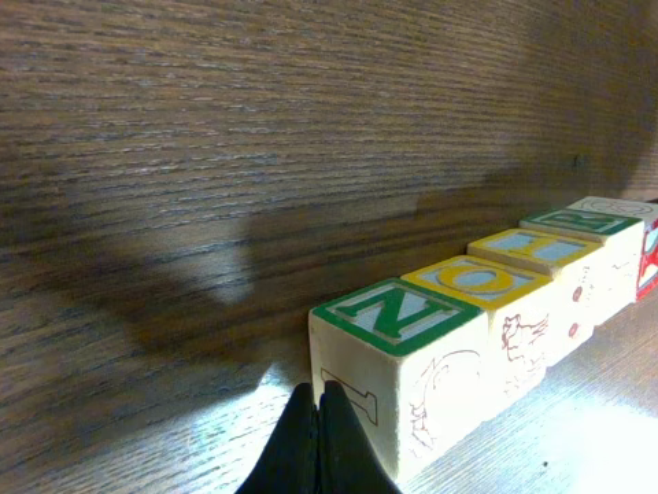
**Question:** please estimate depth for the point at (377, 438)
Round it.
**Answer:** Close to 9 cm.

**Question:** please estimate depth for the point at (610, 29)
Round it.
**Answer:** Close to 17 cm.

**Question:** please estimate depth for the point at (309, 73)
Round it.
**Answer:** Close to 9 cm.

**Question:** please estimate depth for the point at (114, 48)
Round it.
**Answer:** Close to 7 cm.

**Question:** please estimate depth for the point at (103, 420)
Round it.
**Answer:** Close to 8 cm.

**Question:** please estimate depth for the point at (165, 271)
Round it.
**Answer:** Close to 8 cm.

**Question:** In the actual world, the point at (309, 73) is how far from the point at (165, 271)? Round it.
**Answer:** Roughly 5 cm.

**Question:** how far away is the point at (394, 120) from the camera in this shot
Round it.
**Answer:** It's 11 cm away.

